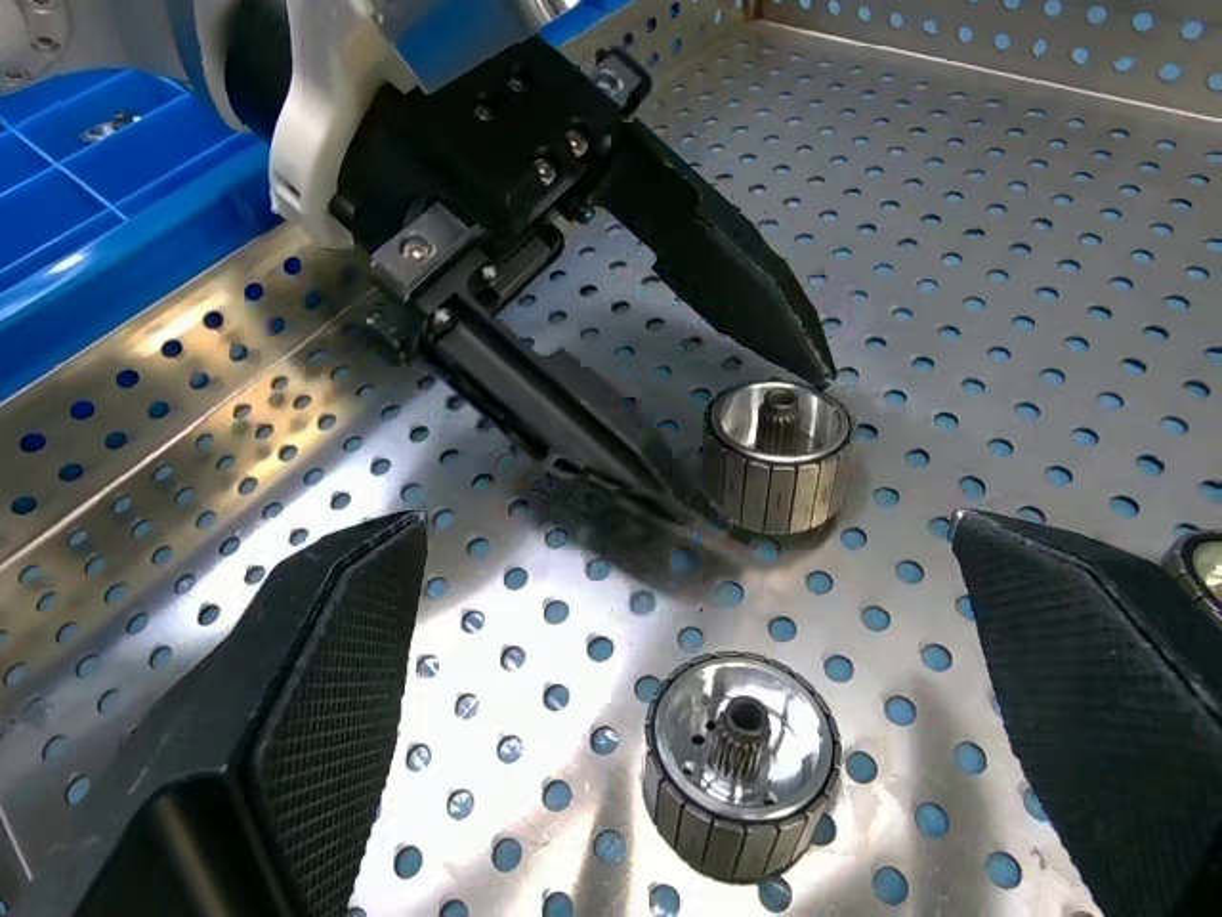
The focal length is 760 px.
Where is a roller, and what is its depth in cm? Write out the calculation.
Location: (743, 763)
Opposite edges: (696, 870), (774, 661)
Size in the image = √((774 - 696)² + (870 - 661)²) = 223 px
True size ≈ 4.3 cm
Depth = focal length · true size / size in the image = 760 · 4.3 / 223 = 14.7 cm
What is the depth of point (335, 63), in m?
0.133
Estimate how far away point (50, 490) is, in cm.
22.7
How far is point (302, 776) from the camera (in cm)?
6.3
